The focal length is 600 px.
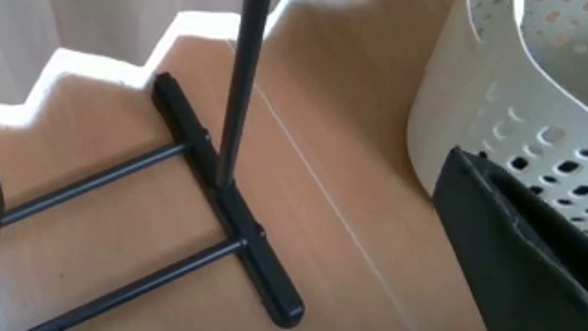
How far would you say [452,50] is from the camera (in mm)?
729

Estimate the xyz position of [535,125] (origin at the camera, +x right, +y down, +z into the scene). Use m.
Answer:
(0.232, -0.037, 0.648)

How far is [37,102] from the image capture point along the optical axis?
859mm

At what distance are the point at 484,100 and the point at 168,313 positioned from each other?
44.7 cm

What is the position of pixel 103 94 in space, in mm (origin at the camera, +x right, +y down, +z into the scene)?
(-292, -109, 889)

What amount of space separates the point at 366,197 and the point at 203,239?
0.24m

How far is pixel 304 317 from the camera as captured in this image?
0.79 metres

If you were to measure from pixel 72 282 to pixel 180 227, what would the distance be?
0.16 metres

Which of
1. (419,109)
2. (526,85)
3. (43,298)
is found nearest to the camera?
(526,85)

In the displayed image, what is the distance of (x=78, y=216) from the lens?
0.79 metres

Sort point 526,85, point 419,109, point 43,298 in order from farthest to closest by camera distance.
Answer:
point 419,109 > point 43,298 > point 526,85

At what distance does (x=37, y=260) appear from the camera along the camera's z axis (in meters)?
0.75

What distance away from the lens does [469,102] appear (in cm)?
71.6

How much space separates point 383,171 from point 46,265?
497mm

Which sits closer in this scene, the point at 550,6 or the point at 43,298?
the point at 43,298

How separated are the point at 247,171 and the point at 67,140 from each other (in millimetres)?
269

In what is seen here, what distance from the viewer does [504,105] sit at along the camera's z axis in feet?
2.18

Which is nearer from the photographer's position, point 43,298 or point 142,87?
point 43,298

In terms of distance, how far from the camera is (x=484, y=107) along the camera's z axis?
0.69m

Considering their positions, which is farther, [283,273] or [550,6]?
[550,6]

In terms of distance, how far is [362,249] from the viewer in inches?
33.49

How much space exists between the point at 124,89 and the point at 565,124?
0.59 metres

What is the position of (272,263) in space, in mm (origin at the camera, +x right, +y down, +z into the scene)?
(-31, 129, 783)
